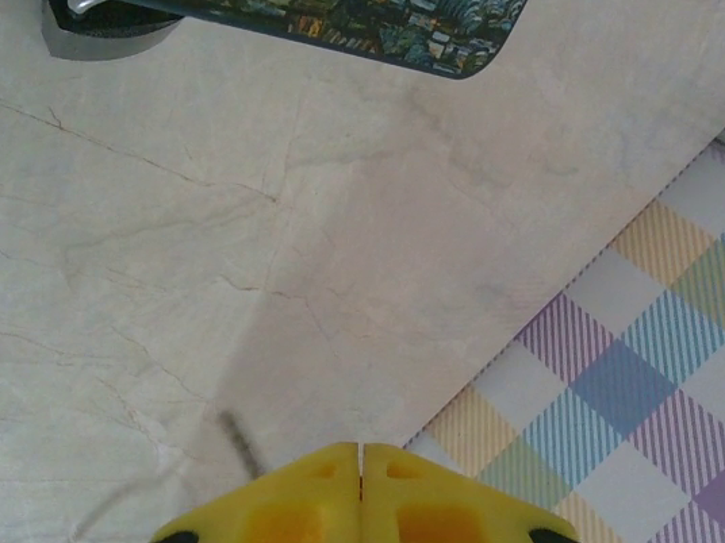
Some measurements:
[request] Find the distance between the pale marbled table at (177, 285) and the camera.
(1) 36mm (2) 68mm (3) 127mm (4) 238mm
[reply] 4
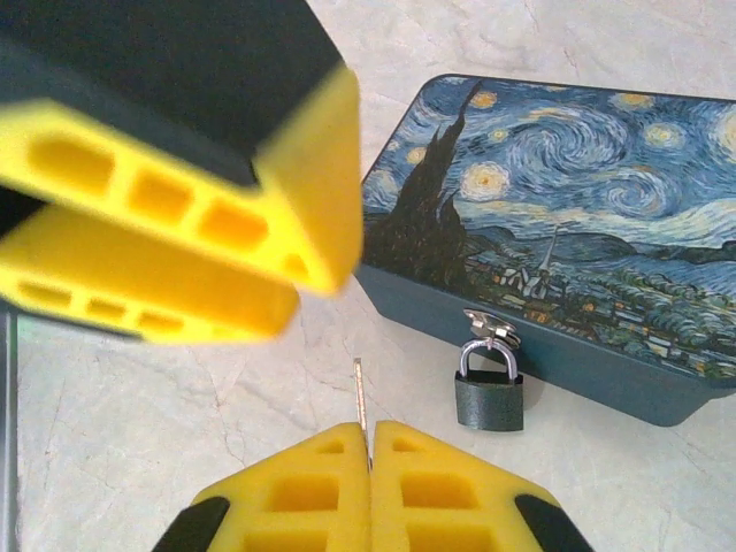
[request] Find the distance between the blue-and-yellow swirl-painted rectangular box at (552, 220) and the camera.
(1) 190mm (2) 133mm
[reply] 1
